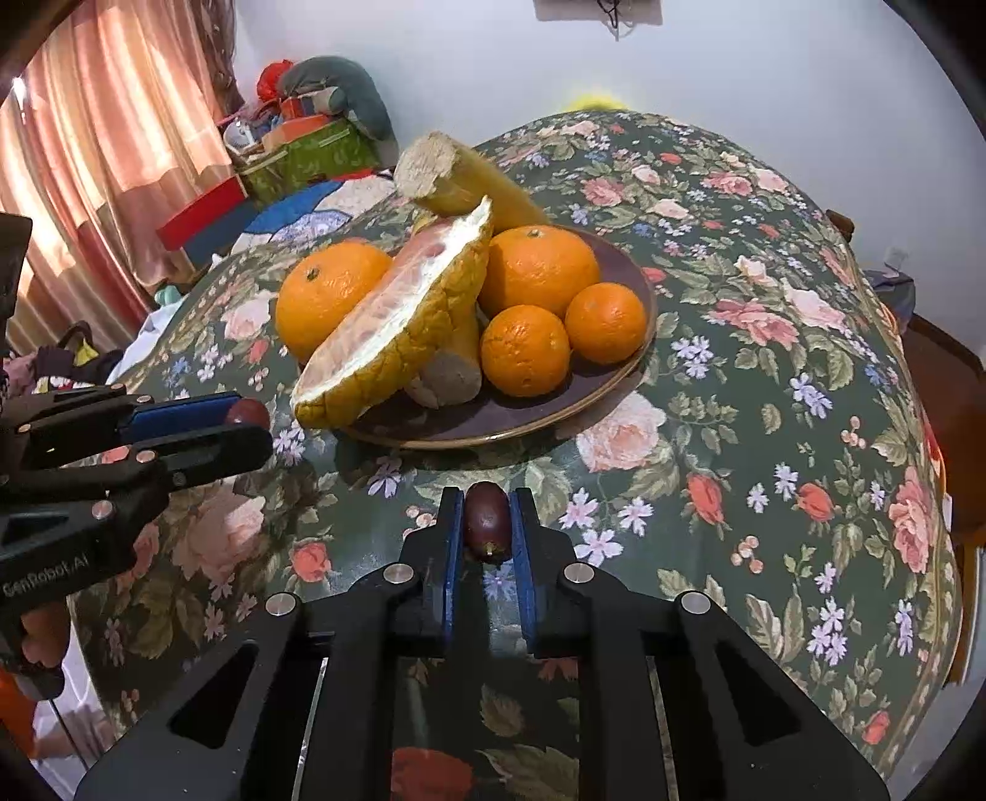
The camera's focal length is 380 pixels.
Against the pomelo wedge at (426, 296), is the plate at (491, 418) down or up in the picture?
down
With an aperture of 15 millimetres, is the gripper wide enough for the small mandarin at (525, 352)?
no
